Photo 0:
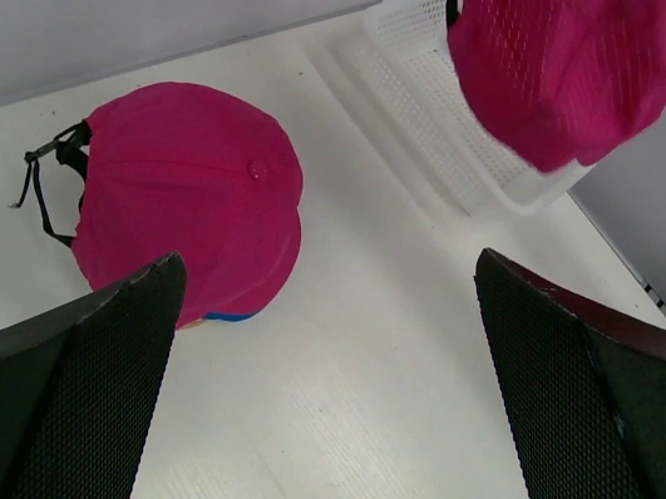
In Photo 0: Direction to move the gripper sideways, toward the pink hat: right.
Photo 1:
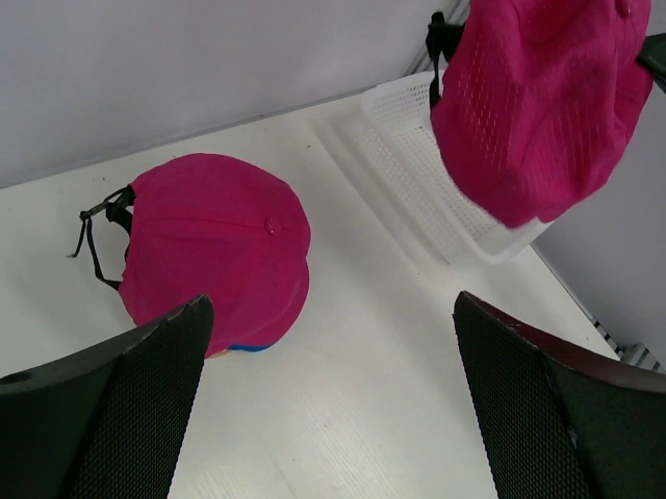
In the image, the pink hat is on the right.
